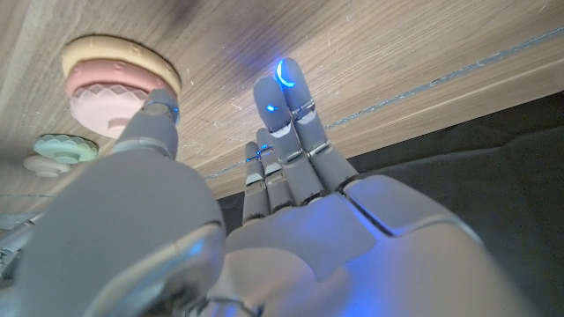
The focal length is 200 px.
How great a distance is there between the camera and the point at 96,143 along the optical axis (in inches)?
12.01

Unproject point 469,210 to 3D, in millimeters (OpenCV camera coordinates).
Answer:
(422, 95, 434)

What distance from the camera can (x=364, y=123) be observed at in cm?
38.6

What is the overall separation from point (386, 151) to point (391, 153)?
0.57 inches

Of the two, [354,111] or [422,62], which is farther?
[354,111]

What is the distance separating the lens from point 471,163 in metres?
0.448

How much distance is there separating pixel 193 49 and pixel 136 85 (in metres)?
0.058

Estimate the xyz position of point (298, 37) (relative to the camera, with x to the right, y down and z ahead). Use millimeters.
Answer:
(20, -110, 188)

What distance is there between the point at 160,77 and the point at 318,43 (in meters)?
0.155

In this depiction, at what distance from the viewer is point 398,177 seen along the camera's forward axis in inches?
20.41

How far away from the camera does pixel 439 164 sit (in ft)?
1.573

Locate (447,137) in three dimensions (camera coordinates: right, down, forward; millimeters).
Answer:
(413, -56, 480)

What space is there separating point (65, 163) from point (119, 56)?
9.54 inches

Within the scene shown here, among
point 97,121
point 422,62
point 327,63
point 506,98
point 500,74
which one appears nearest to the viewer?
point 97,121

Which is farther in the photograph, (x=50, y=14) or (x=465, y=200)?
(x=465, y=200)

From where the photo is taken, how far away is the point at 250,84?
239 millimetres

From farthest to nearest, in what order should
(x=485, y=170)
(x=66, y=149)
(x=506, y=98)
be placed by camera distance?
(x=485, y=170) → (x=506, y=98) → (x=66, y=149)

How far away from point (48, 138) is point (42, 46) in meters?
0.163

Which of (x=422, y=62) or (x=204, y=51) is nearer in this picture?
(x=204, y=51)

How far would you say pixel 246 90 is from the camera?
0.808ft

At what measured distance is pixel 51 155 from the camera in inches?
10.97

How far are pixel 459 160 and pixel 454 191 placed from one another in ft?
0.224

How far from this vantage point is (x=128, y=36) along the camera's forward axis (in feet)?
0.535
